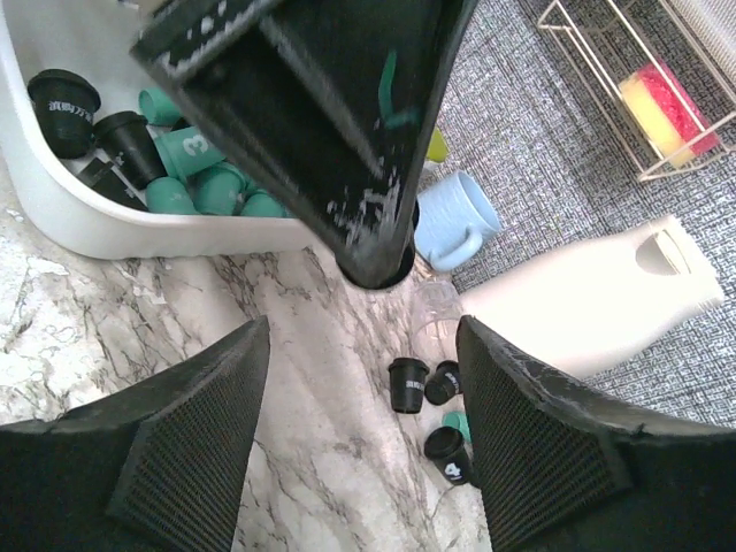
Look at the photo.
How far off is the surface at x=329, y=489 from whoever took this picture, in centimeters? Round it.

31 centimeters.

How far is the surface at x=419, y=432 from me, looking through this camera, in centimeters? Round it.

40 centimeters.

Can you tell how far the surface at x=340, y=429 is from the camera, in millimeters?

338 millimeters.

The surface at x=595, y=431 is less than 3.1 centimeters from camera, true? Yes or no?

No.

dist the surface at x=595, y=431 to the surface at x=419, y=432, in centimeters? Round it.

36 centimeters.

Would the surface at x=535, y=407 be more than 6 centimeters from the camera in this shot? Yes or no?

Yes.

